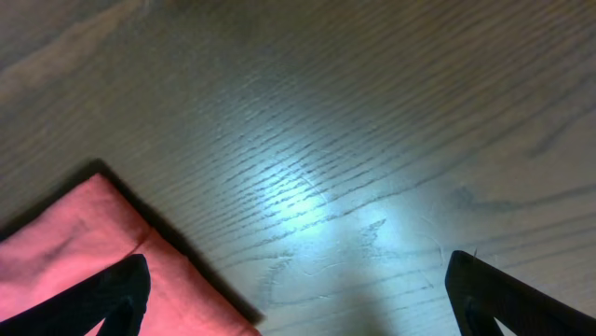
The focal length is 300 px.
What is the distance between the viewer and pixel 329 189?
7.95 inches

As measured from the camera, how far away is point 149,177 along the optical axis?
0.203 metres

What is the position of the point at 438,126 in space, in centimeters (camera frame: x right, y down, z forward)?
(8.6, -2.4, 18.0)

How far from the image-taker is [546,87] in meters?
0.168

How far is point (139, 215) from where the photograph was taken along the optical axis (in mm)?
214

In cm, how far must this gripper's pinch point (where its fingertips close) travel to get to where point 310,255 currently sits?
13.7

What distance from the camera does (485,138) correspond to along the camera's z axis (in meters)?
0.182

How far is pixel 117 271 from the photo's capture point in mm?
83

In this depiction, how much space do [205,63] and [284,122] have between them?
0.056 meters

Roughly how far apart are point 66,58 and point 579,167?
316mm

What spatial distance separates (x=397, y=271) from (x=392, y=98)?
0.134 metres

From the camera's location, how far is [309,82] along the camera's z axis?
0.172m

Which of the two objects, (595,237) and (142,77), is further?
(595,237)

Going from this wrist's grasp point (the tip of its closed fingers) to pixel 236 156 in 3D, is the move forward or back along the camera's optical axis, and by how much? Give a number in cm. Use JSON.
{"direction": "forward", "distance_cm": 9.9}

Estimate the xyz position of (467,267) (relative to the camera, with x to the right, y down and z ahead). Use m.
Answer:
(0.048, 0.028, 0.084)

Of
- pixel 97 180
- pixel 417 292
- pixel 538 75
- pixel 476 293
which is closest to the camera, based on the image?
pixel 476 293

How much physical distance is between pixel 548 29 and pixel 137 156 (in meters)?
0.247

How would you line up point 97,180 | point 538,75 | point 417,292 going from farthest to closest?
1. point 417,292
2. point 97,180
3. point 538,75

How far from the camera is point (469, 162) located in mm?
190

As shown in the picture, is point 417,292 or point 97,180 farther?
point 417,292

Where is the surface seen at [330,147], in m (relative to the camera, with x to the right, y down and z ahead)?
(0.022, -0.012, 0.189)

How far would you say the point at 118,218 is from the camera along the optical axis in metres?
0.210

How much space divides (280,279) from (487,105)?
18.7cm

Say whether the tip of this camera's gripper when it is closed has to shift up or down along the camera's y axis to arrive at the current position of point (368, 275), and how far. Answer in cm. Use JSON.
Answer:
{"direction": "down", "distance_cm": 5.0}

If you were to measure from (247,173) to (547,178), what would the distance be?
7.63 inches

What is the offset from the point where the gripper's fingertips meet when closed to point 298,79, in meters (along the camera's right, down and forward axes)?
(0.002, -0.084, 0.077)
